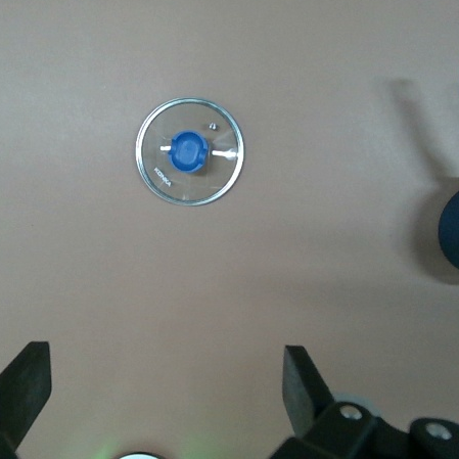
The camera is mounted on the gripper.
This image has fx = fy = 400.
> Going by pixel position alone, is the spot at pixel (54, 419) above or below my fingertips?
Below
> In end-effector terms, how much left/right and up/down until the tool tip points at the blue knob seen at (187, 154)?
Right 0.1in, up 4.6in
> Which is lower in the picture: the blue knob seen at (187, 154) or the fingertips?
The fingertips
